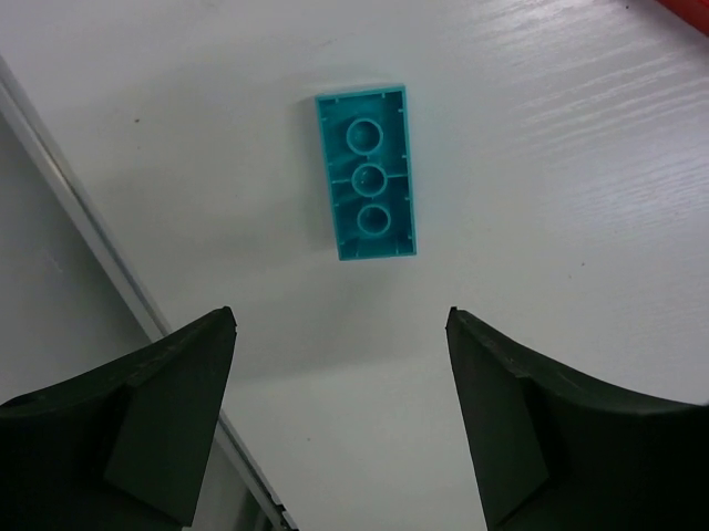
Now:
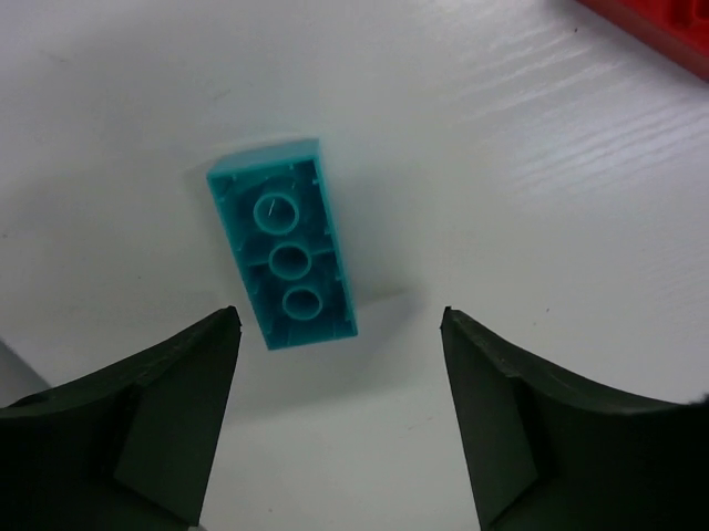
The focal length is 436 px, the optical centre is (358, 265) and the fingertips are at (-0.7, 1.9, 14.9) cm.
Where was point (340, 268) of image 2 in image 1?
[410, 191]
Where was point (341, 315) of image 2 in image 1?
[404, 234]
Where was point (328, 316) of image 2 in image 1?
[392, 235]
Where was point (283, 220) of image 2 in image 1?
[369, 143]
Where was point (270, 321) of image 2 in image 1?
[345, 233]
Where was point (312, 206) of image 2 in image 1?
[395, 132]
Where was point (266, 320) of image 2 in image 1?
[342, 231]
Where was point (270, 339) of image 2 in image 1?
[342, 250]
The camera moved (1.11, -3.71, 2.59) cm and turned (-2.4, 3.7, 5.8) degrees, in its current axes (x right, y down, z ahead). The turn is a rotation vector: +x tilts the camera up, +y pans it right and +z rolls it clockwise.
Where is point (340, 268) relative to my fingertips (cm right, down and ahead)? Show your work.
Match in image 1: (410, 191)
Lens distortion: small
With the camera's turn undone = (410, 191) rotated by (2.4, -3.7, -5.8) degrees = (373, 169)
Shift in y = 169 - 268 = -99 px
Pixels from centre = 169 - 265 = -96 px
Depth = (focal length × move down - pixels from centre × move ahead) / shift = (436 × (-3.71) - (-96) × 2.59) / (-99) = (-1617.56 - (-248.64)) / (-99) = -1368.92 / (-99) = 13.8 cm
Right of the camera = (x - centre x) × depth / focal length = (340 - 358) × 13.8 / 436 = -0.6 cm
Down from the camera = (y - centre y) × depth / focal length = (268 - 265) × 13.8 / 436 = 0.1 cm
From the fingertips = (right, down, depth) - fingertips = (-0.6, 0.1, 13.8) - (-0.7, 1.9, 14.9) = (0.1, -1.8, -1.1) cm
Would closing now pinch that exact spot? no
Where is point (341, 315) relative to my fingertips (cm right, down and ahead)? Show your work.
Match in image 1: (404, 234)
Lens distortion: small
With the camera's turn undone = (404, 234) rotated by (2.4, -3.7, -5.8) degrees = (372, 213)
Shift in y = 213 - 315 = -102 px
Pixels from centre = 213 - 265 = -52 px
Depth = (focal length × move down - pixels from centre × move ahead) / shift = (436 × (-3.71) - (-52) × 2.59) / (-102) = (-1617.56 - (-134.68)) / (-102) = -1482.88 / (-102) = 14.5 cm
Right of the camera = (x - centre x) × depth / focal length = (341 - 358) × 14.5 / 436 = -0.6 cm
Down from the camera = (y - centre y) × depth / focal length = (315 - 265) × 14.5 / 436 = 1.7 cm
From the fingertips = (right, down, depth) - fingertips = (-0.6, 1.7, 14.5) - (-0.7, 1.9, 14.9) = (0.1, -0.2, -0.4) cm
Would closing now pinch that exact spot? yes
